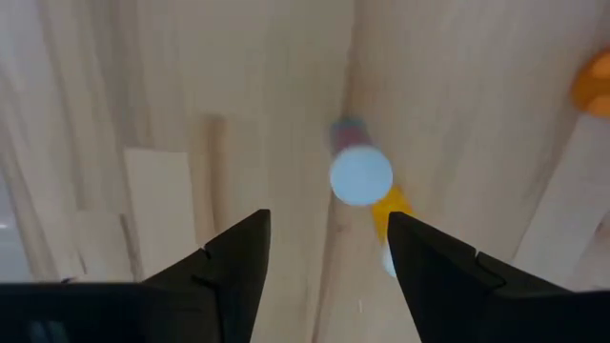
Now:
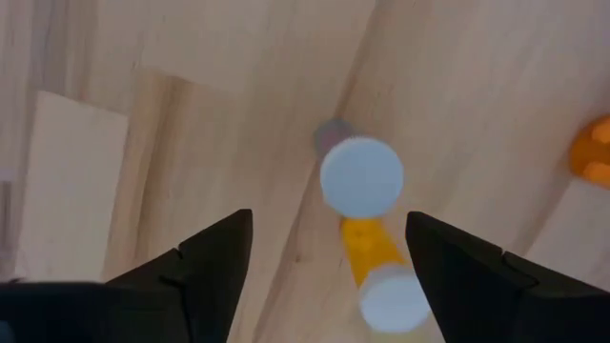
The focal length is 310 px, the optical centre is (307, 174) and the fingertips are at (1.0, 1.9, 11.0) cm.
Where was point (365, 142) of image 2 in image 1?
[357, 152]
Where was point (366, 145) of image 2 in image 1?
[358, 154]
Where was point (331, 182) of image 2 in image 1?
[337, 183]
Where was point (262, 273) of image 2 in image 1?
[315, 243]
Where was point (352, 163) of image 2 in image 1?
[350, 169]
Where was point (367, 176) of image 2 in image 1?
[364, 176]
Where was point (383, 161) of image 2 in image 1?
[374, 163]
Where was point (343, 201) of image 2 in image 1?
[349, 195]
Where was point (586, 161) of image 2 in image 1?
[591, 96]
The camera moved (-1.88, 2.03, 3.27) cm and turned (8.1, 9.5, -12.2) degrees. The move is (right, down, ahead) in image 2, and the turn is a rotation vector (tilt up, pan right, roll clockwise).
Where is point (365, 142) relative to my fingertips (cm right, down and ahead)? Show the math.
Same point in image 1: (357, 152)
Lens distortion: small
With the camera's turn undone = (357, 152) rotated by (-8.1, -9.5, 12.2) degrees = (304, 201)
Disparity in x = 304 - 365 = -61 px
Pixels from centre = 304 - 307 = -3 px
Depth = (focal length × move right - pixels from centre × move ahead) / disparity = (310 × (-1.88) - (-3) × 3.27) / (-61) = (-582.8 - (-9.81)) / (-61) = -572.99 / (-61) = 9.4 cm
Right of the camera = (x - centre x) × depth / focal length = (365 - 307) × 9.4 / 310 = 1.8 cm
Down from the camera = (y - centre y) × depth / focal length = (142 - 174) × 9.4 / 310 = -1.0 cm
From the fingertips = (right, down, depth) - fingertips = (1.8, -1.0, 9.4) - (1.0, 1.9, 11.0) = (0.8, -2.9, -1.6) cm
Between the fingers? no
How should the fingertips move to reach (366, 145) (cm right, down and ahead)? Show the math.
Same point in image 1: (358, 154)
Lens distortion: small
With the camera's turn undone = (358, 154) rotated by (-8.1, -9.5, 12.2) degrees = (305, 203)
Disparity in x = 305 - 366 = -61 px
Pixels from centre = 305 - 307 = -2 px
Depth = (focal length × move right - pixels from centre × move ahead) / disparity = (310 × (-1.88) - (-2) × 3.27) / (-61) = (-582.8 - (-6.54)) / (-61) = -576.26 / (-61) = 9.4 cm
Right of the camera = (x - centre x) × depth / focal length = (366 - 307) × 9.4 / 310 = 1.8 cm
Down from the camera = (y - centre y) × depth / focal length = (145 - 174) × 9.4 / 310 = -0.9 cm
From the fingertips = (right, down, depth) - fingertips = (1.8, -0.9, 9.4) - (1.0, 1.9, 11.0) = (0.8, -2.8, -1.6) cm
Between the fingers? no
